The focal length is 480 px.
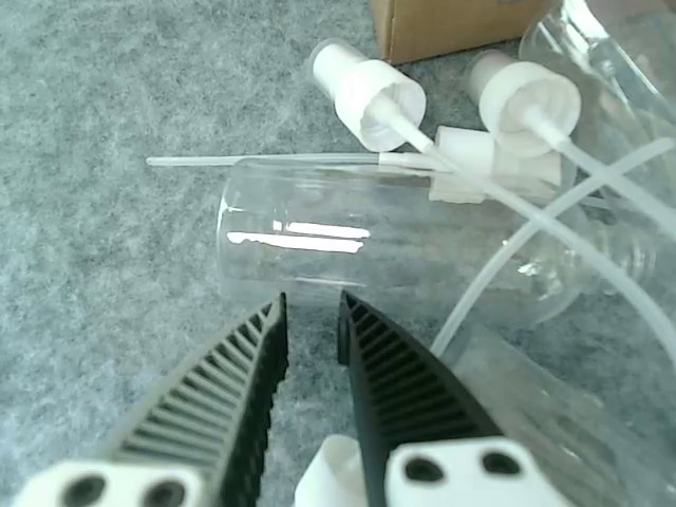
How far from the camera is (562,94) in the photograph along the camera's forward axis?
12.1cm

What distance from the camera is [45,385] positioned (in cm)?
14.9

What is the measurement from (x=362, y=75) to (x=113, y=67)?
0.096 m

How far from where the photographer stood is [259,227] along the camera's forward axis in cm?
15.0

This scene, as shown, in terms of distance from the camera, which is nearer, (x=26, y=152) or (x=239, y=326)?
(x=239, y=326)

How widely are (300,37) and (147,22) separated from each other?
5.7 cm

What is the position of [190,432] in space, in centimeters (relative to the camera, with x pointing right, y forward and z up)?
(-2.6, 8.5, -3.1)

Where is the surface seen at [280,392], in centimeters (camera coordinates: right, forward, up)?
(-1.7, 14.1, -3.9)

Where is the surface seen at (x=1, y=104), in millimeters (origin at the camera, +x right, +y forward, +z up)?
(-120, 171, 56)

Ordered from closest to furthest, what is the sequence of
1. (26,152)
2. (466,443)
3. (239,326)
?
(466,443)
(239,326)
(26,152)

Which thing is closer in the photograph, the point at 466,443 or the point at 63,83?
the point at 466,443

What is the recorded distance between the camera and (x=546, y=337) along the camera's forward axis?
136 mm

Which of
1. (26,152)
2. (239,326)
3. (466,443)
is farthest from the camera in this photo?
(26,152)

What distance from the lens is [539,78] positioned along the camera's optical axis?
0.120 m

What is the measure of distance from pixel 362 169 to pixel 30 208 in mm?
113

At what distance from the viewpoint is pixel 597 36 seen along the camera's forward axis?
0.480ft

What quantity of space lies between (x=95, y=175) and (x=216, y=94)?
4.9 centimetres

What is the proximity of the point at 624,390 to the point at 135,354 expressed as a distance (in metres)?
0.143

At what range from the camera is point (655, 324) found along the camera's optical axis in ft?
0.437

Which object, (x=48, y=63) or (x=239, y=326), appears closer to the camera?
(x=239, y=326)

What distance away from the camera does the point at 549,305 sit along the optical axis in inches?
5.32

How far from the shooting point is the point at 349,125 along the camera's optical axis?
0.133 metres

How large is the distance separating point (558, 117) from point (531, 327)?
5.8 cm
